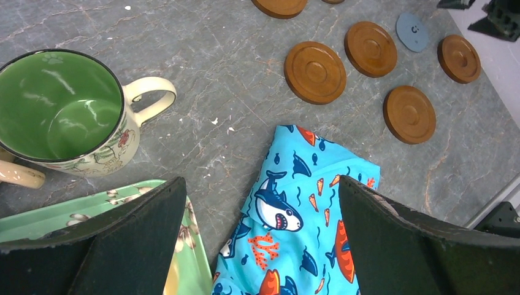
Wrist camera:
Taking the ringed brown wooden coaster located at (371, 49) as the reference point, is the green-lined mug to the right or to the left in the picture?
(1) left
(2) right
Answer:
1
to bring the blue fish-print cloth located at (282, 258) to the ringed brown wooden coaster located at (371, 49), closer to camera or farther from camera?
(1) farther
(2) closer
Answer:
1
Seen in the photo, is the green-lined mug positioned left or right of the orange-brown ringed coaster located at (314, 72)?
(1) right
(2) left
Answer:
2
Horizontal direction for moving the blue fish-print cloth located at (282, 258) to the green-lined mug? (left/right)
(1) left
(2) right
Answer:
1
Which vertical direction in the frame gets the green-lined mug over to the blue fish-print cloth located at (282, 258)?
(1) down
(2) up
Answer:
1
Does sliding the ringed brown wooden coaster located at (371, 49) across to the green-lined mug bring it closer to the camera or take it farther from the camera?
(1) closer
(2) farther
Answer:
1
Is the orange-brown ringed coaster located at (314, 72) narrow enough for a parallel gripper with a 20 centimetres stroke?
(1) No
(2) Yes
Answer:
2
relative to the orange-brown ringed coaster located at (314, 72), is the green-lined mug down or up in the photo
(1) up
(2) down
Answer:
2
